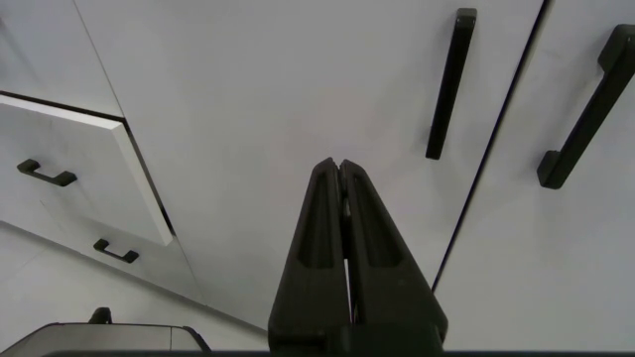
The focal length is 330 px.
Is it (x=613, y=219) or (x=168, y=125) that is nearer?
(x=613, y=219)

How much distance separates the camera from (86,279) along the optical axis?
0.834 meters

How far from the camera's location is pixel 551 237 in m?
0.272

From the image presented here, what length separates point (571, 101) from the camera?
0.206 metres

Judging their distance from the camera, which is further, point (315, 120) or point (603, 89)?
point (315, 120)

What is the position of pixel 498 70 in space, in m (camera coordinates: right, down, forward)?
(0.120, -0.074, 0.212)

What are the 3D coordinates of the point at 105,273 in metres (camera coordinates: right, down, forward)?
(-0.557, 0.239, 0.842)

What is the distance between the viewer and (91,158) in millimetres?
440

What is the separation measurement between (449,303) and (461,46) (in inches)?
11.71

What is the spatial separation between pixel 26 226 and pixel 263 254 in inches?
29.27

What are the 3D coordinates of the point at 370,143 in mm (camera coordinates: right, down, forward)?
(46, -34, 281)

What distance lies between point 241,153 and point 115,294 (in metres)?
0.689

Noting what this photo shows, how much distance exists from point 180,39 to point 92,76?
6.11 inches

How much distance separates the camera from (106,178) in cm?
45.8

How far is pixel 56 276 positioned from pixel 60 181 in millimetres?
537

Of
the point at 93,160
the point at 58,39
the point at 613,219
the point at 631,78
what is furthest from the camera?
the point at 93,160

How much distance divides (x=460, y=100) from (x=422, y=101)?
2.7 cm

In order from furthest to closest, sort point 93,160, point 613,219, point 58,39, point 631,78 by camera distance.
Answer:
point 93,160, point 58,39, point 613,219, point 631,78

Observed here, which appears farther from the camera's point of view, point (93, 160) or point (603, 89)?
point (93, 160)

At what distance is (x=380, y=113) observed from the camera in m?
0.260

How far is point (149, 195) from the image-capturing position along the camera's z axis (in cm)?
46.0

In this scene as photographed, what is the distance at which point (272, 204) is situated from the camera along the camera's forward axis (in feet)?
1.263

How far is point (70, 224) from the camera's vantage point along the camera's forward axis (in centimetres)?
66.6
